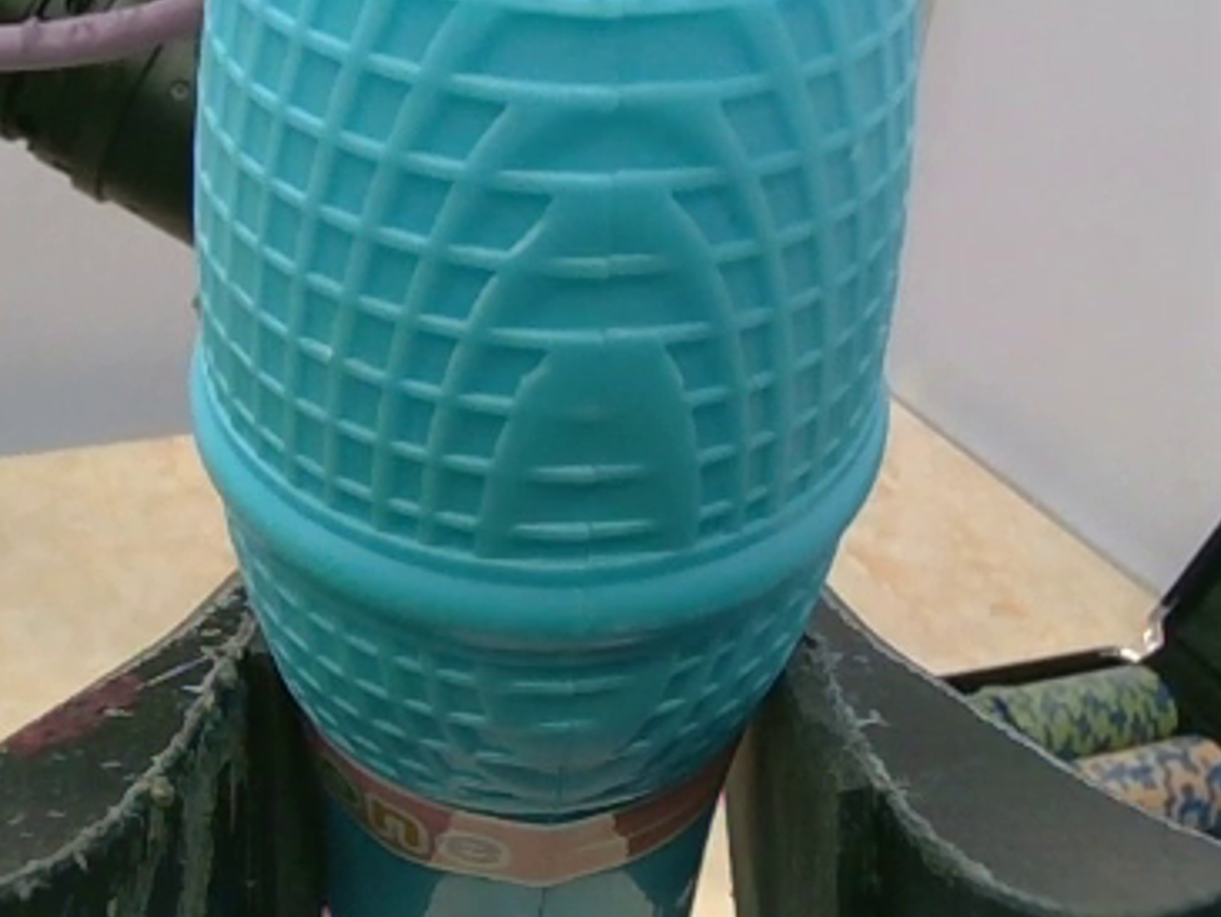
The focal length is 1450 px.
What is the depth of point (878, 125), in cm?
7.7
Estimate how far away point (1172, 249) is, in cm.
76.3
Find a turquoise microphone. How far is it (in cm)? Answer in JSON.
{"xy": [553, 112], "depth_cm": 6.7}
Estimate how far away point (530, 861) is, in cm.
10.2
